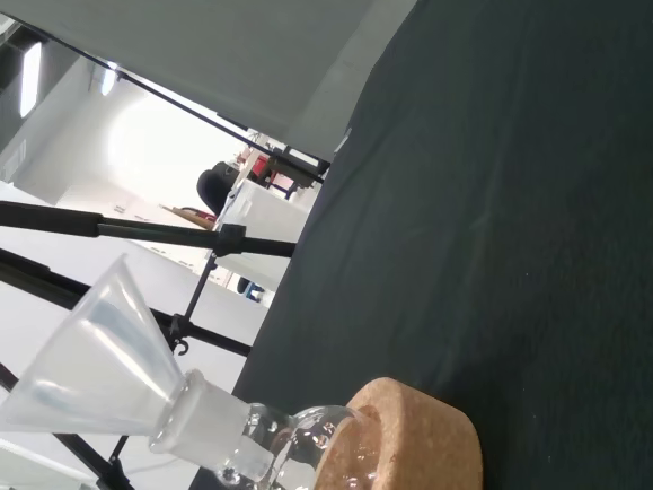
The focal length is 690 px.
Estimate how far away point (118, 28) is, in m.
1.43
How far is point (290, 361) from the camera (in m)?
0.54
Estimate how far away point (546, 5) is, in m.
0.39
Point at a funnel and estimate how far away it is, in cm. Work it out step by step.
Location: (106, 376)
Edge pixels: (53, 336), (158, 418)
Span in the image = √((158 - 53)² + (418 - 336)²) = 133 px
True span ≈ 4.0 cm
Distance from the camera = focal length × true span / span in the image = 690 × 4.0 / 133 = 20.8 cm
